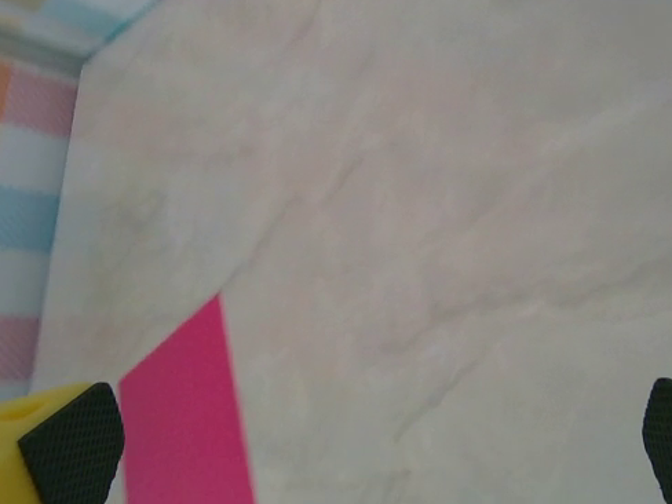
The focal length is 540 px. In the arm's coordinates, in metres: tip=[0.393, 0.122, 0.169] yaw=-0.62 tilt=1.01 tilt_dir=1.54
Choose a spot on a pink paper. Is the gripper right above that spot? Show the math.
Pink paper: pixel (185, 457)
Where the gripper would land: (656, 391)
Offset right in the picture ~ -0.346 m
Offset up in the picture ~ -0.049 m
Picture right, in the arm's axes = (cos(yaw), sin(yaw)) = (cos(-0.62), sin(-0.62)) = (0.814, -0.581)
Picture up, in the arm's axes = (-sin(yaw), cos(yaw)) = (0.581, 0.814)
Move = offset right * picture right + offset up * picture up = -0.346 * (0.814, -0.581) + (-0.049) * (0.581, 0.814) = (-0.310, 0.161) m
New position = tip + move = (0.393, 0.122) + (-0.310, 0.161) = (0.083, 0.283) m
Length of the move = sqrt((-0.310)**2 + 0.161**2) = 0.349 m
Lined up (within 0.02 m)? 0.349 >= 0.02, so no
